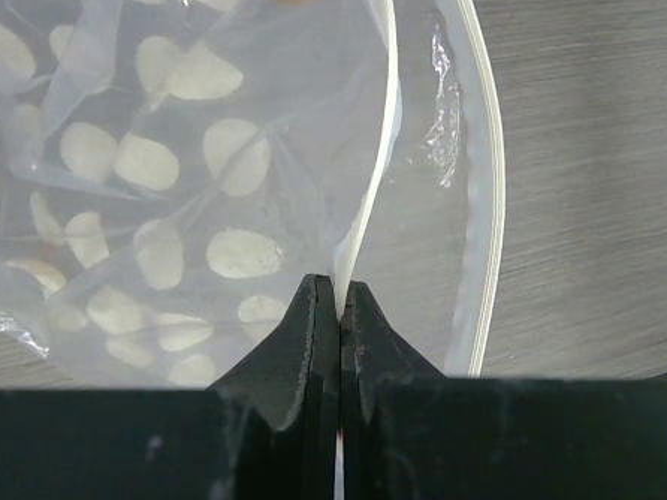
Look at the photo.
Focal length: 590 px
camera distance: the spot at (500, 366) less than the spot at (540, 403)? Write 1 for yes and 0 for no. Answer: 0
quick q: the spot at (178, 189) under 20 cm from the cam? Write 1 for yes and 0 for no. Answer: 0
How far from the camera would you say the spot at (401, 205) is? Answer: 38.1 cm
Need depth of the spot at (642, 279) from the camera. Answer: 46.9 cm
does the camera sit more than 79 cm from the spot at (277, 92)
Write 1 for yes and 0 for no. Answer: 0
